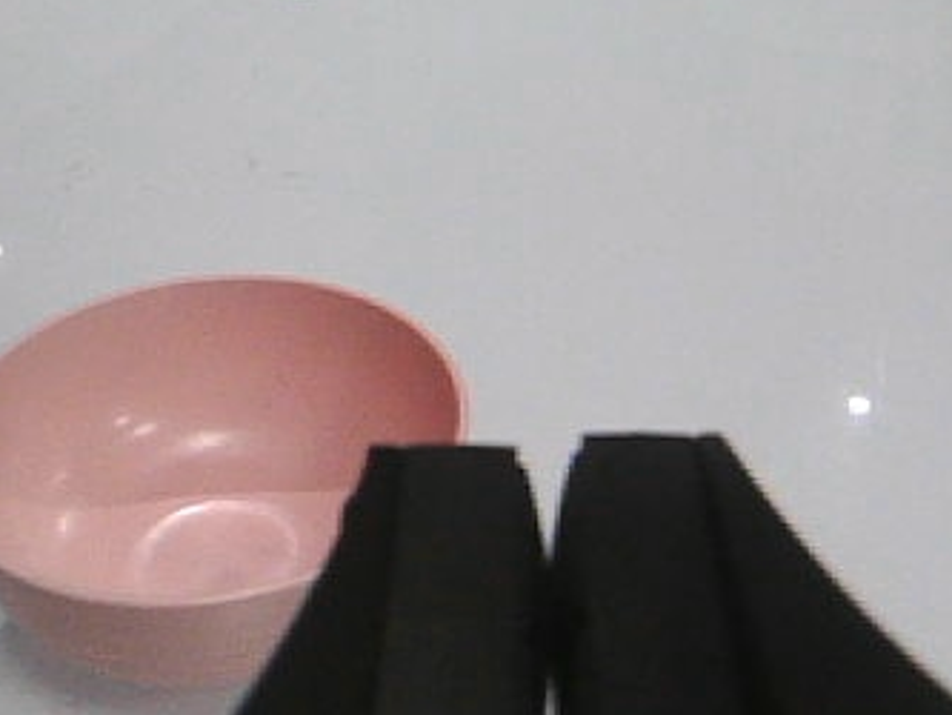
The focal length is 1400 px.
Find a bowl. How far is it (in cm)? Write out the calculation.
Pixel: (144, 473)
Edges: (26, 627), (323, 287)
Size in pixels = √((323 − 26)² + (627 − 287)²) = 451 px
Real size ≈ 12.9 cm
Distance from the camera = focal length × real size / size in pixels = 1400 × 12.9 / 451 = 40.0 cm
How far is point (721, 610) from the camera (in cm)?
8.8
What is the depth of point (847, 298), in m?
0.54
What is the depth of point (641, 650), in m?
0.09
